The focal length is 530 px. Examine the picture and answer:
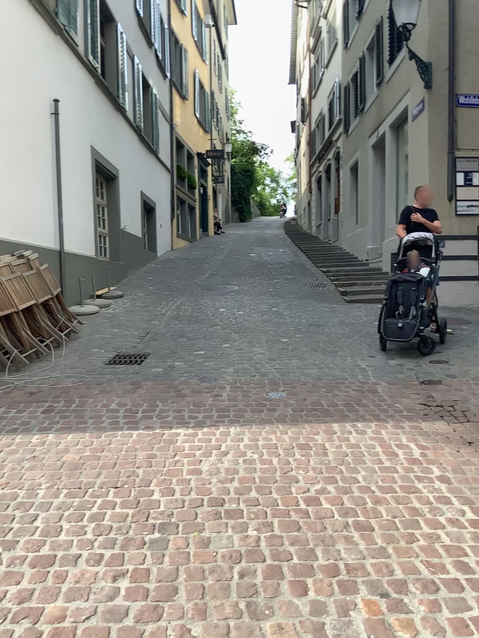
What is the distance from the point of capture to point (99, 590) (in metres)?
2.05

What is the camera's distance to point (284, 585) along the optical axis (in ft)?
6.84

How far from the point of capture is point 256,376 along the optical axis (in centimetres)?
475

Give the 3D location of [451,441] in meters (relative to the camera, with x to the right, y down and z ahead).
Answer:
(1.38, 0.84, 3.44)

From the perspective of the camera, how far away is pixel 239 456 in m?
3.21

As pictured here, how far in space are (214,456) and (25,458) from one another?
113cm

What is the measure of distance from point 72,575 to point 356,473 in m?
1.59

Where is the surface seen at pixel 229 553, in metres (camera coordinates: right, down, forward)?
(-0.04, 1.04, 2.29)

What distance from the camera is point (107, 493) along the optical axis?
277cm

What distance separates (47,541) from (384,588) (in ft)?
4.76

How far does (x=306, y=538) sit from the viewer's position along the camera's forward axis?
2396 millimetres

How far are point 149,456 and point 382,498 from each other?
4.45ft

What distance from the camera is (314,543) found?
7.74 ft

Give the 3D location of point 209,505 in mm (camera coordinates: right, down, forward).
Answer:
(-144, 970, 2656)

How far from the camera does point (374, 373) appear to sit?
4.88 meters

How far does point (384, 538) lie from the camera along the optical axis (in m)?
2.40
